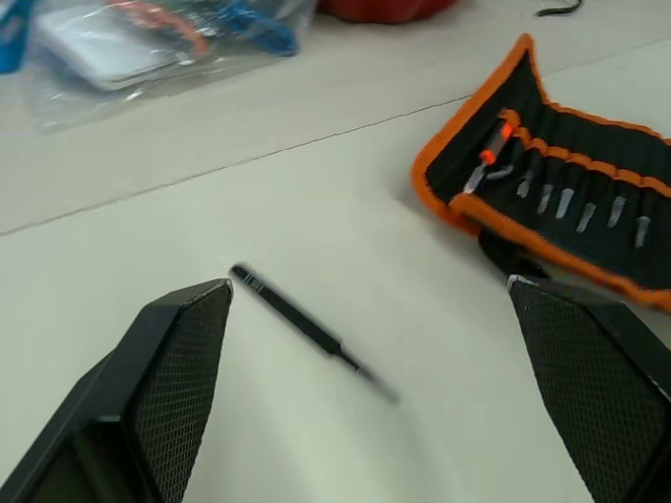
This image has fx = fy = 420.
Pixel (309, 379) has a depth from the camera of 19.5 cm.
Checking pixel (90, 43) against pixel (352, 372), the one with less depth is pixel (352, 372).
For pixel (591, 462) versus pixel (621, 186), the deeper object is pixel (621, 186).
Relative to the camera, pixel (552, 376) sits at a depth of 8.4 cm.
